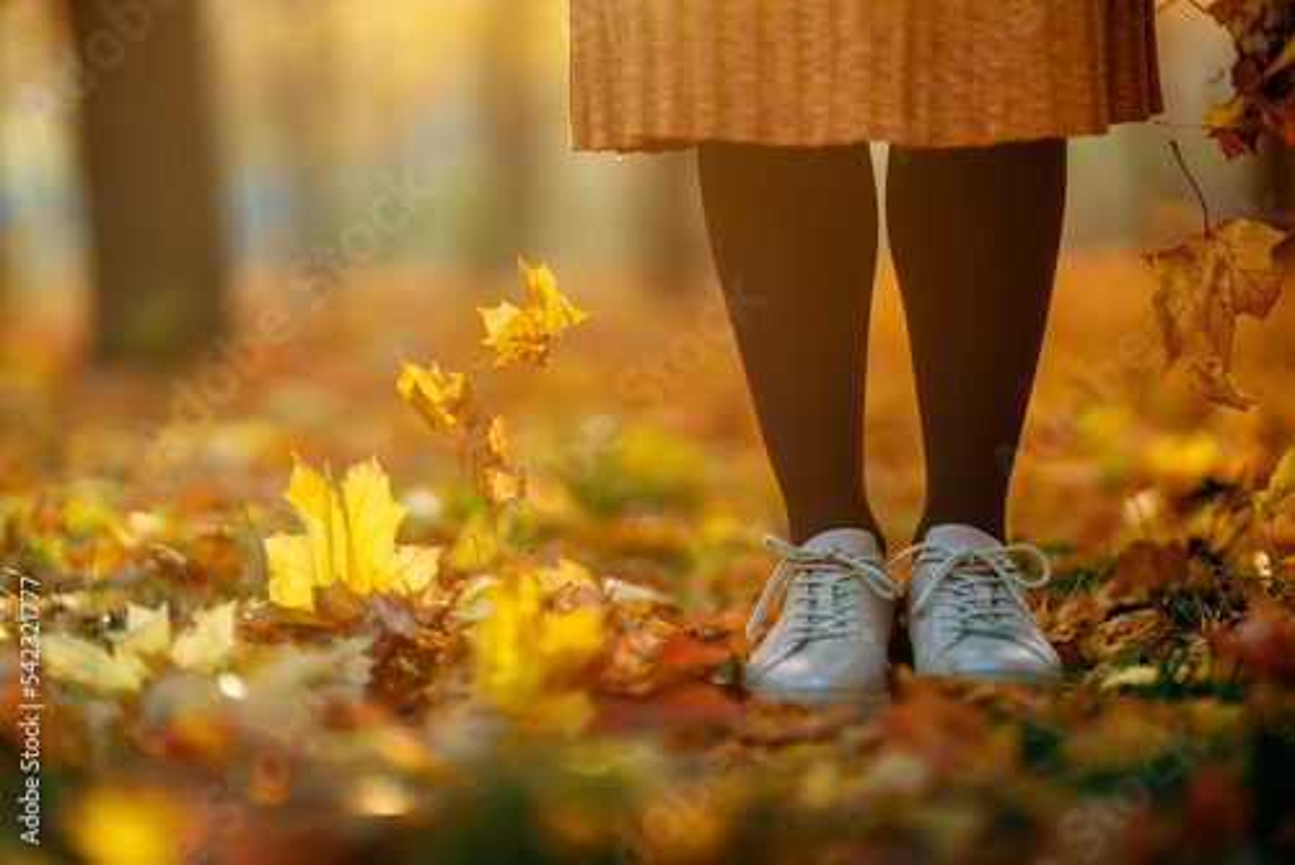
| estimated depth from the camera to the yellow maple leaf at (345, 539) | 120 cm |
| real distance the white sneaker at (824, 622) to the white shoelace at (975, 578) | 10 cm |
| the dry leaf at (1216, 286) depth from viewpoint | 120 cm |
